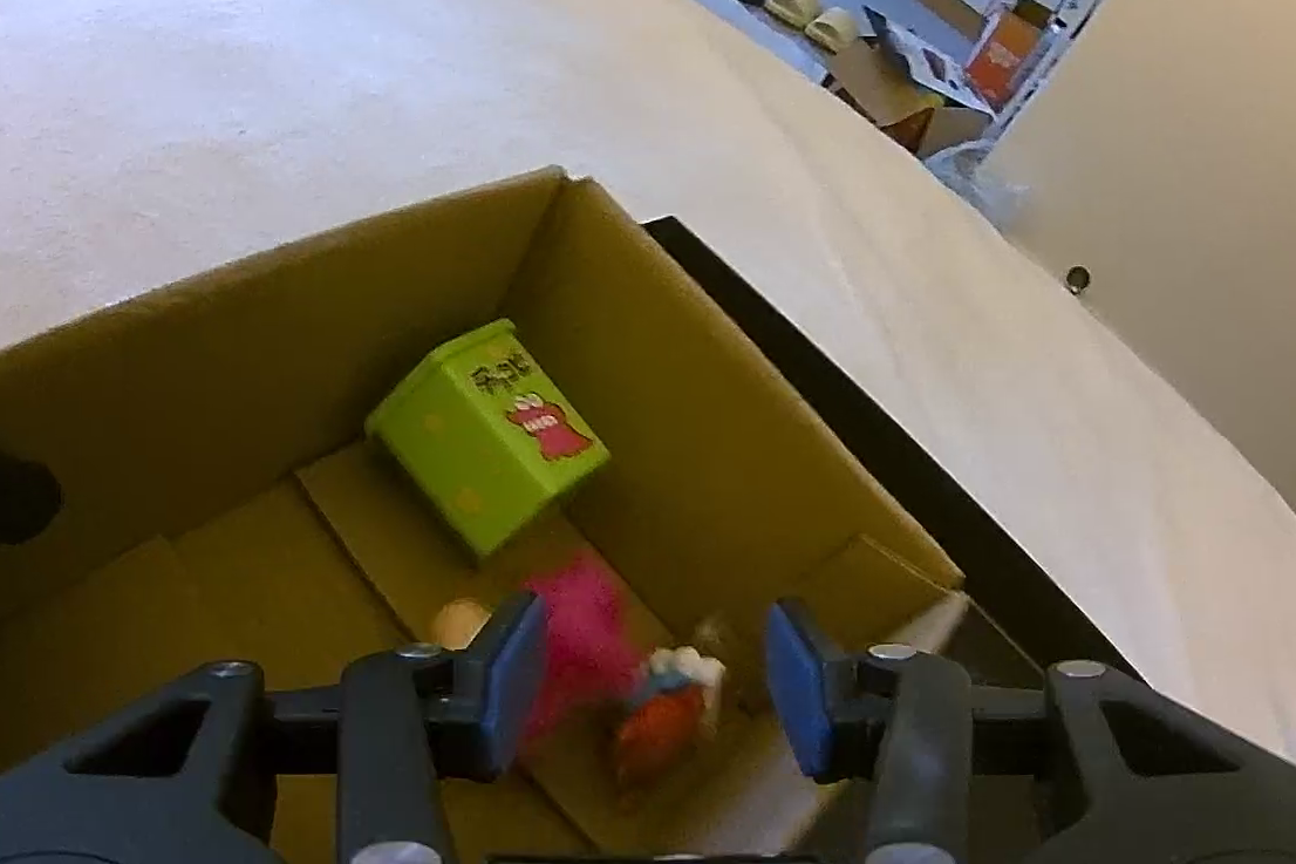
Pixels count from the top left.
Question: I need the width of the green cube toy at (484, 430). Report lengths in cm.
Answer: 4.5 centimeters

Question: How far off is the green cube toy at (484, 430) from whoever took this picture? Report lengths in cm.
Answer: 21.5 centimeters

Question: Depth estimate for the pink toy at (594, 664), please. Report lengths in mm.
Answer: 219 millimeters

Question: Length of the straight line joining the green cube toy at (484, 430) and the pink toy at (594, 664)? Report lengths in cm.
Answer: 6.7 centimeters

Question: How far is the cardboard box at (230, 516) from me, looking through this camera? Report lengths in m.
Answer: 0.217 meters

